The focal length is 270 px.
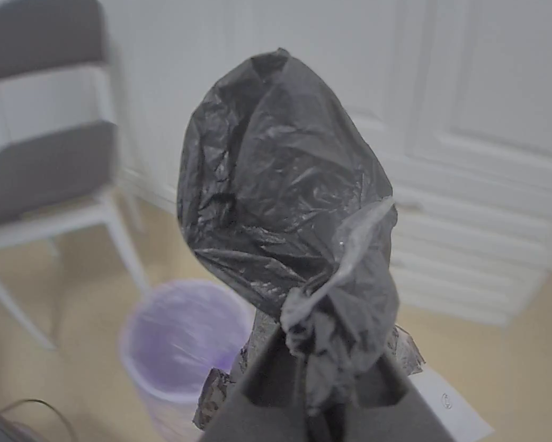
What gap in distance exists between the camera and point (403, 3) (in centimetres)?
31.4

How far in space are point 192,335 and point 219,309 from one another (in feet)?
0.299

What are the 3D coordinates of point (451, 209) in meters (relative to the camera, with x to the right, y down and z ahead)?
(0.350, -0.011, 0.485)

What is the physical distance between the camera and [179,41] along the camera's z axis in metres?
0.571

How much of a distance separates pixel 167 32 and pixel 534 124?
0.829 m

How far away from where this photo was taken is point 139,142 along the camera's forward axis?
2.957ft

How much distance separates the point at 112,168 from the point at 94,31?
40.8 centimetres

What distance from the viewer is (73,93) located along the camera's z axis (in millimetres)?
960

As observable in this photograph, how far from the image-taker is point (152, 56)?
2.108ft

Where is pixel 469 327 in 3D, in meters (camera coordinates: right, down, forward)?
(0.520, 0.324, 0.648)

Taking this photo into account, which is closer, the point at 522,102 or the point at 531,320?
the point at 522,102

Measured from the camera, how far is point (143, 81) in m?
0.715

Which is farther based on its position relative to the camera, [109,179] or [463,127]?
[109,179]

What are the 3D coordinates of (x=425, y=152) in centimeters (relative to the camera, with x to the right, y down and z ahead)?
(27.8, -12.0, 45.2)

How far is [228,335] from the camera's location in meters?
0.540

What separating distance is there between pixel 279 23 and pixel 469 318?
0.881 metres

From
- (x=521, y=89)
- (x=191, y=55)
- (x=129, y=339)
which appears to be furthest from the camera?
(x=191, y=55)

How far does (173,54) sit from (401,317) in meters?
0.922

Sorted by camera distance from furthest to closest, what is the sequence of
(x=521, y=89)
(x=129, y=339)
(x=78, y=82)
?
(x=78, y=82) → (x=129, y=339) → (x=521, y=89)

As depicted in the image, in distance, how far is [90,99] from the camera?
0.925 meters

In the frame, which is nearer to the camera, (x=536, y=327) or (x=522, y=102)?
(x=522, y=102)

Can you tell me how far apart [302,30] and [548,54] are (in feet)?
1.427

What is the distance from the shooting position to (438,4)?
0.945 feet
